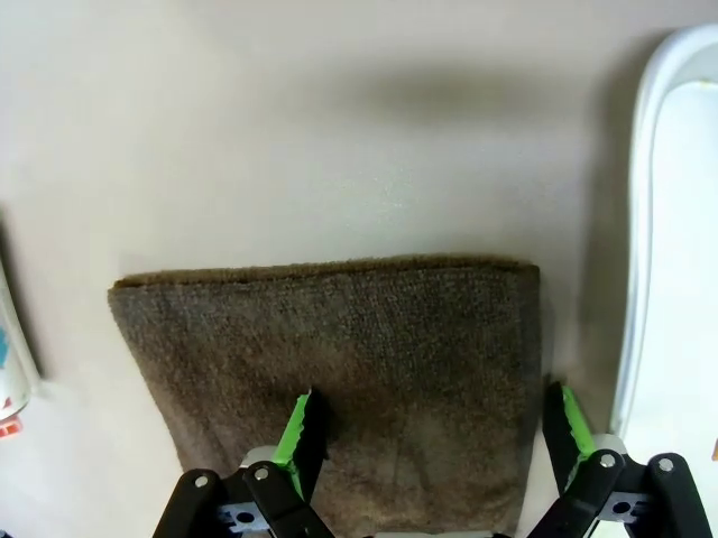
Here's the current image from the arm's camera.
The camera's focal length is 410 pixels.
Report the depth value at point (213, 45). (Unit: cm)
12.3 cm.
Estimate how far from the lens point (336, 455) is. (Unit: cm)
Point (336, 455) sits about 15.3 cm away.
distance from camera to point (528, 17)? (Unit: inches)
The depth is 4.0 in.
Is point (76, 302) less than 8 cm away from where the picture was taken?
No
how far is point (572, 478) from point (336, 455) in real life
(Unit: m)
Just about 0.094 m.
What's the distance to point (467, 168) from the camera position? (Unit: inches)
Depth: 4.7 in.
